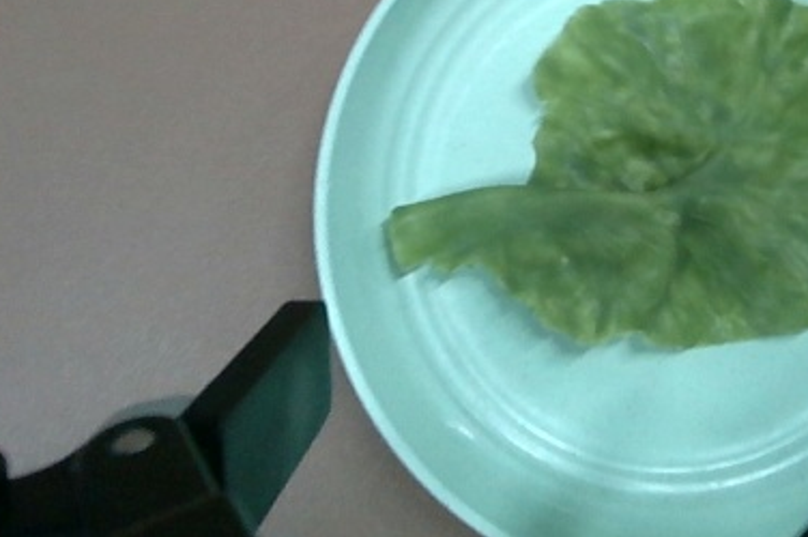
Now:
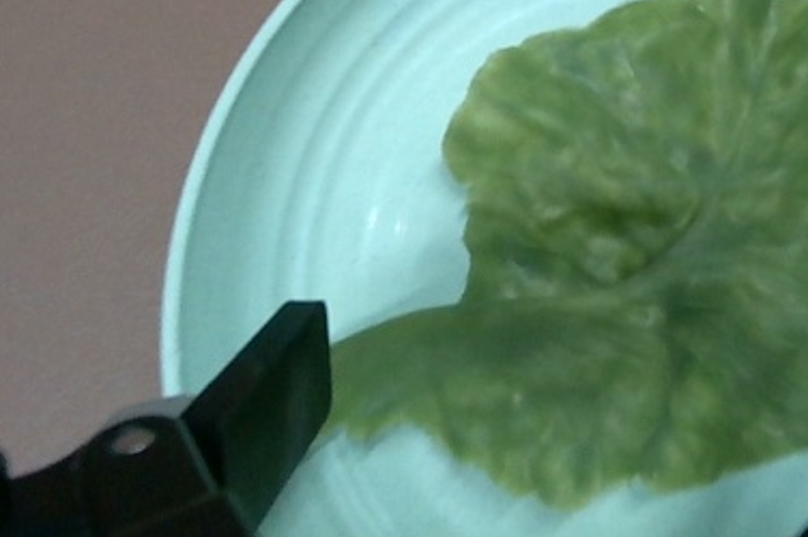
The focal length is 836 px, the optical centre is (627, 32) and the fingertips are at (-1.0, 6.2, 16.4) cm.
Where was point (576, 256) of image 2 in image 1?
[616, 170]
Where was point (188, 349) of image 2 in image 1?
[333, 183]
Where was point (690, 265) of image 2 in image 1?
[702, 189]
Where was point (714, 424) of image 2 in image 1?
[698, 307]
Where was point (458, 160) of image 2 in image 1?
[543, 82]
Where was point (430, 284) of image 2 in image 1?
[504, 171]
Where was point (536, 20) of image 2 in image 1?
out of view
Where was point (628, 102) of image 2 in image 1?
[672, 62]
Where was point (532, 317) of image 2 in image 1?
[585, 203]
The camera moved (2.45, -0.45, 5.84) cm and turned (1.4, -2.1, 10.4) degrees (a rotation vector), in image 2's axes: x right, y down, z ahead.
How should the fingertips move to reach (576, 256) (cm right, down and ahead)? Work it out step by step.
Match in image 1: (616, 170)
Lens distortion: small
With the camera's turn undone = (616, 170) rotated by (-1.4, 2.1, -10.4) degrees = (674, 188)
Shift in x = 674 − 576 = 98 px
Pixels from centre = 674 − 627 = 47 px
Depth = (focal length × move right − pixels from centre × move ahead) ÷ shift = (836 × 2.45 − 47 × 5.84) ÷ 98 = (2048.2 − 274.48) ÷ 98 = 1773.72 ÷ 98 = 18.1 cm
Right of the camera = (x − centre x) × depth ÷ focal length = (576 − 627) × 18.1 ÷ 836 = -1.1 cm
Down from the camera = (y − centre y) × depth ÷ focal length = (256 − 32) × 18.1 ÷ 836 = 4.8 cm
Offset = (right, down, depth) − fingertips = (-1.1, 4.8, 18.1) − (-1.0, 6.2, 16.4) = (-0.1, -1.4, 1.7) cm
Would closing now pinch that exact spot? no
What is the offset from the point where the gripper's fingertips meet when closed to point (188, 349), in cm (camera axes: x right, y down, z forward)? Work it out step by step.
Match in image 1: (333, 183)
Lens distortion: small
With the camera's turn undone = (333, 183) rotated by (-1.4, 2.1, -10.4) degrees = (399, 250)
Shift in x = 399 − 188 = 211 px
Pixels from centre = 399 − 627 = -228 px
Depth = (focal length × move right − pixels from centre × move ahead) ÷ shift = (836 × 2.45 − (-228) × 5.84) ÷ 211 = (2048.2 − (-1331.52)) ÷ 211 = 3379.72 ÷ 211 = 16.0 cm
Right of the camera = (x − centre x) × depth ÷ focal length = (188 − 627) × 16.0 ÷ 836 = -8.4 cm
Down from the camera = (y − centre y) × depth ÷ focal length = (349 − 32) × 16.0 ÷ 836 = 6.1 cm
Offset = (right, down, depth) − fingertips = (-8.4, 6.1, 16.0) − (-1.0, 6.2, 16.4) = (-7.4, -0.1, -0.4) cm
Would closing now pinch that exact spot? no
